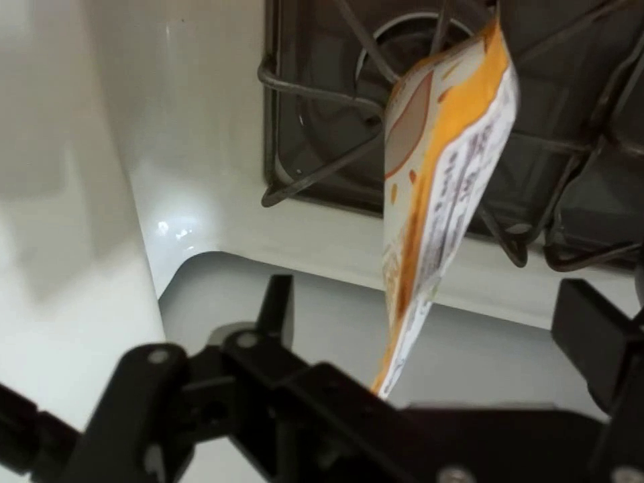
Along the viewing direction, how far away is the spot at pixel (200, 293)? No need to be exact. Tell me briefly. Measured from the camera, the spot at pixel (200, 293) is 17 in away.
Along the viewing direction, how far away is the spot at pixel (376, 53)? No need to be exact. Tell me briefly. Measured from the camera, the spot at pixel (376, 53) is 11 in away.
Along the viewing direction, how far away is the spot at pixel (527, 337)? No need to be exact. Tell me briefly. Measured from the camera, the spot at pixel (527, 337) is 16 in away.
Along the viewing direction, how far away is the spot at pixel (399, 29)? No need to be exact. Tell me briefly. Measured from the camera, the spot at pixel (399, 29) is 12 in away.
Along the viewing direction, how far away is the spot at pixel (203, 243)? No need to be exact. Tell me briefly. Measured from the camera, the spot at pixel (203, 243) is 17 in away.
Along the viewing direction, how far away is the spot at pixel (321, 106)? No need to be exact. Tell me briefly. Measured from the camera, the spot at pixel (321, 106) is 14 in away.
